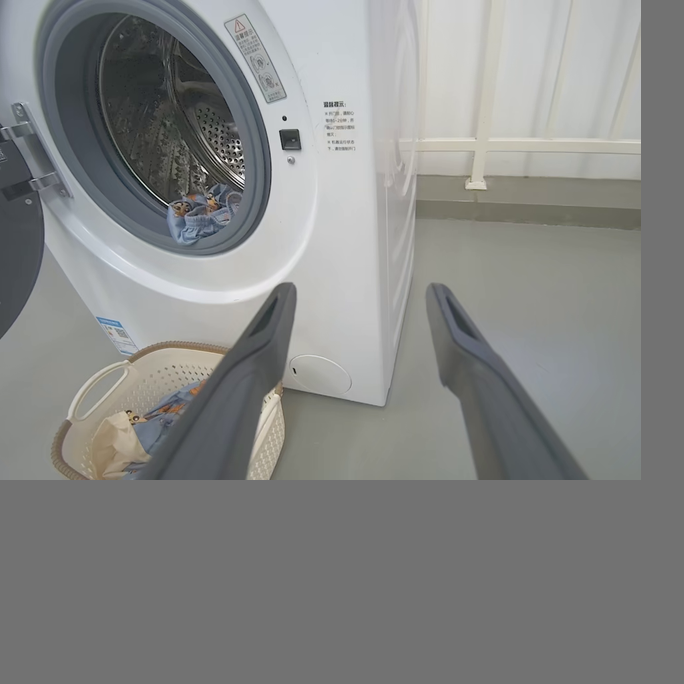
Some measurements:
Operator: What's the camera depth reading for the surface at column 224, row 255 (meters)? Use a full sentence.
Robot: From the lens, the surface at column 224, row 255 is about 0.486 m away.
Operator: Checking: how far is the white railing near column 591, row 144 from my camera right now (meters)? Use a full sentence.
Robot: The white railing near column 591, row 144 appears at a camera distance of 0.919 m.
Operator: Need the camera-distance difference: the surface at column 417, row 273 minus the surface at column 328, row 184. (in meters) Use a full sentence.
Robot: Subtracting the depth of the surface at column 328, row 184 from that of the surface at column 417, row 273 gives 0.528 m.
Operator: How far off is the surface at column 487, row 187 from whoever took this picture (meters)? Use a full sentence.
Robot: In this image, the depth of the surface at column 487, row 187 is roughly 1.133 m.
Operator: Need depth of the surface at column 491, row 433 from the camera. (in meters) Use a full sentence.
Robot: The distance between the lens and the surface at column 491, row 433 is 0.059 m.
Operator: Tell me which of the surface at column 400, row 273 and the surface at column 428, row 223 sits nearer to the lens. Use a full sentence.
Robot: Of the surface at column 400, row 273 and the surface at column 428, row 223, the shallower in depth is the surface at column 400, row 273.
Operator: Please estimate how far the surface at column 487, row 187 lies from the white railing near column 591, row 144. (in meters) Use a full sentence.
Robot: From the surface at column 487, row 187 to the white railing near column 591, row 144 it is 0.326 m.
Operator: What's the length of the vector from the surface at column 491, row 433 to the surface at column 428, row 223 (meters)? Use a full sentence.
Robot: From the surface at column 491, row 433 to the surface at column 428, row 223 it is 1.099 m.
